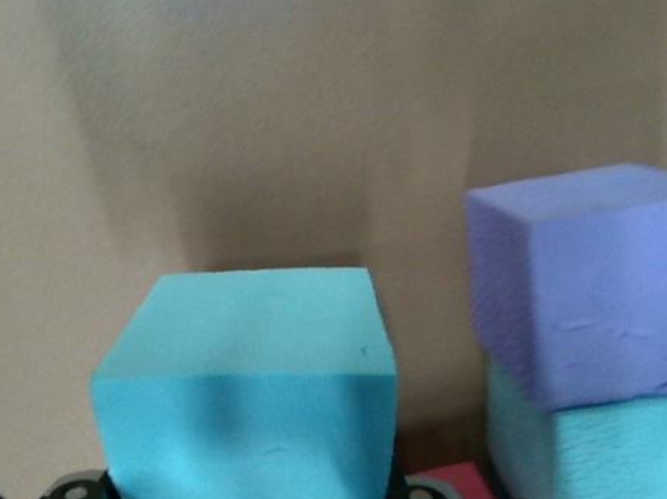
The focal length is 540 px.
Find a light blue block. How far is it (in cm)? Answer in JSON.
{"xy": [244, 388], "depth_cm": 10.6}
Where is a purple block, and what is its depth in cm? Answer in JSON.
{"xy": [605, 266], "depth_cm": 14.6}
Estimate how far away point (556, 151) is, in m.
0.194
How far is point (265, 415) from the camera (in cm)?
10.8
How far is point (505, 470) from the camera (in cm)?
20.9
